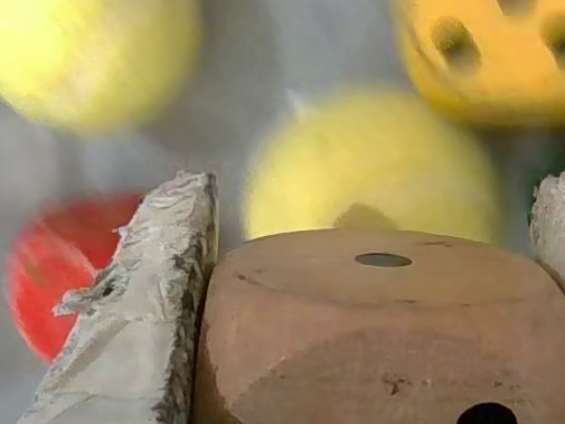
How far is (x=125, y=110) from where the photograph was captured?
212mm

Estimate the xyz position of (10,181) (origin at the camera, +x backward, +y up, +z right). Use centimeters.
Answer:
(-31.3, 1.2, -11.6)

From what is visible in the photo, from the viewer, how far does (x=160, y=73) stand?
20.7cm

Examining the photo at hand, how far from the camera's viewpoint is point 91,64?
0.20 m

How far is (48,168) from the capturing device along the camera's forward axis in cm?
30.0

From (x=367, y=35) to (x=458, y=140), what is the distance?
5.4 cm

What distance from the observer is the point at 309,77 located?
0.23m

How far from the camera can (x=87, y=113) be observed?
21.3 cm

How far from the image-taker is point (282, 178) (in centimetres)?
19.3

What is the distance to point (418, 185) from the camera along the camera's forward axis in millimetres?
179

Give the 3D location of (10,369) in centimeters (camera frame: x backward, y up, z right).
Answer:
(-33.7, -7.4, -12.7)

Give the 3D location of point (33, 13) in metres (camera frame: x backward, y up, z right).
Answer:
(-0.202, 0.054, -0.068)

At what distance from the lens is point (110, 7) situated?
19.9 centimetres
